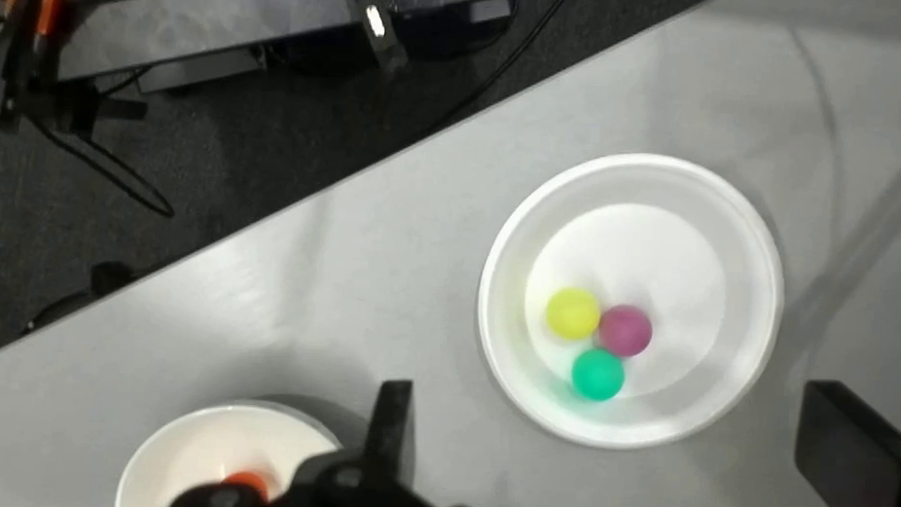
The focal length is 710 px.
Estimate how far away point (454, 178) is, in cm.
52.4
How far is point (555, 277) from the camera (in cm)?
53.9
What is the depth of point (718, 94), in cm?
51.4
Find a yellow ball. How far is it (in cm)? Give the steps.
Pixel: (574, 312)
Opposite edges: (573, 287), (573, 341)
Size in the image = 341 − 287 = 54 px
Physical size ≈ 3.9 cm
Depth = focal length × physical size / size in the image = 710 × 3.9 / 54 = 51.3 cm
